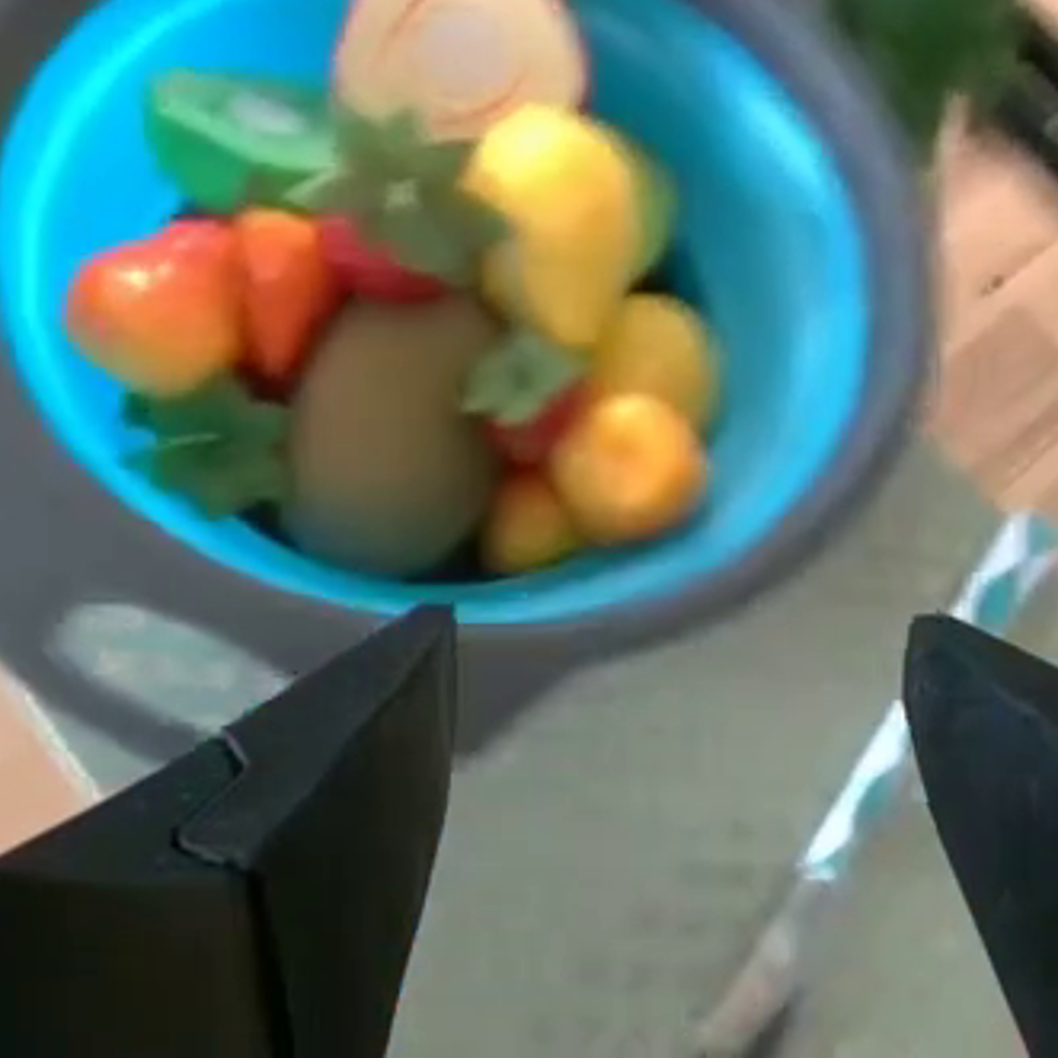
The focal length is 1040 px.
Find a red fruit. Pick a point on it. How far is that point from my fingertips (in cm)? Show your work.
Where the fingertips would meet: at (681, 672), depth ≈ 11.0 cm
Red fruit: at (375, 276), depth ≈ 20.9 cm
Forward = object depth − fingertip depth = 20.9 − 11.0 = 9.9 cm
Right of the fingertips ≈ -5.2 cm
Down from the fingertips ≈ -6.2 cm
Straight-line distance = √(forward² + right² + down²) = √(9.9² + (-5.2)² + (-6.2)²) = 12.8 cm
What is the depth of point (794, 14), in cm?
24.4
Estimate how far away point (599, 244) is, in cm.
22.2
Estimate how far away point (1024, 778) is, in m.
0.082
